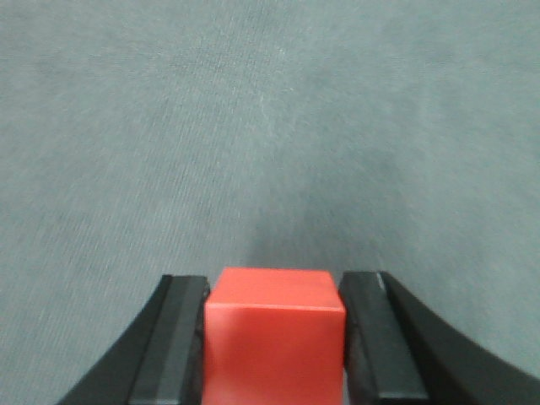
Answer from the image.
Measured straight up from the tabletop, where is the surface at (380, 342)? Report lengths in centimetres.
16.5 centimeters
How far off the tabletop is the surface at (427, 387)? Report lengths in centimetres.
17.3 centimeters
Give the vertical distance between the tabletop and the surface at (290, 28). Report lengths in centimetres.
0.0 centimeters
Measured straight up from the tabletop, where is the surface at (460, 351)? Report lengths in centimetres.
17.4 centimeters
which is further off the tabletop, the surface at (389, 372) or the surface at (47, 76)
The surface at (389, 372)
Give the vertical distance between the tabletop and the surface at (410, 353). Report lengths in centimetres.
16.6 centimeters
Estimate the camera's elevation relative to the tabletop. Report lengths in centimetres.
25.2 centimeters
